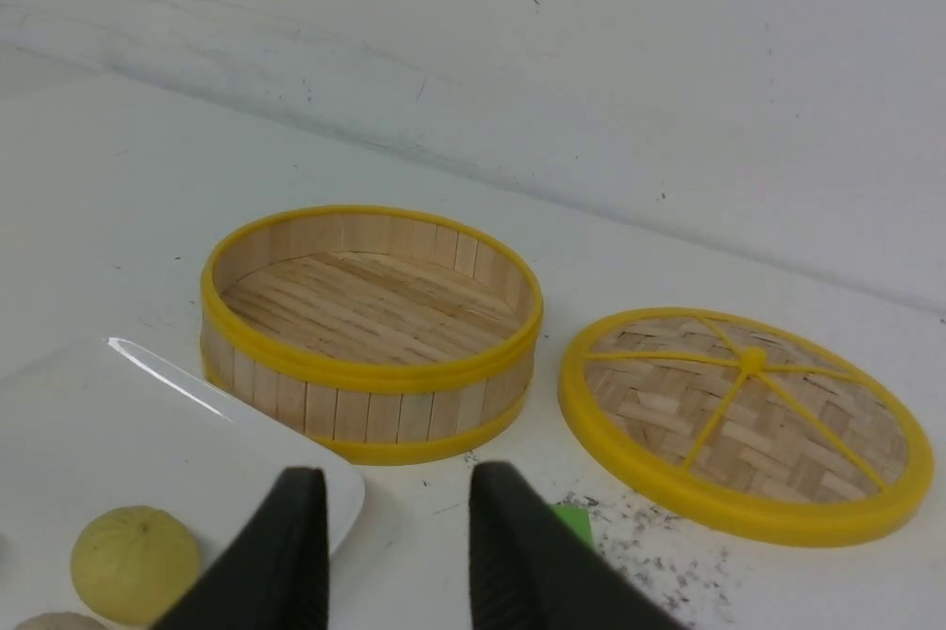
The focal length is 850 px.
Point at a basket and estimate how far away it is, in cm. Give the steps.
Pixel: (368, 333)
Edges: (202, 332), (536, 337)
Apparent size = √((536 − 202)² + (337 − 332)²) = 334 px
Actual size ≈ 20.4 cm
Distance from the camera = focal length × actual size / apparent size = 850 × 20.4 / 334 = 51.9 cm
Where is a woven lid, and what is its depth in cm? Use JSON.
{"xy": [710, 398], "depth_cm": 51.4}
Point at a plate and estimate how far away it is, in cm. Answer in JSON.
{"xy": [97, 434], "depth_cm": 48.8}
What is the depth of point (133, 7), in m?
1.085
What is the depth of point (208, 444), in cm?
48.6
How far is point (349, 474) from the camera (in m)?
0.445
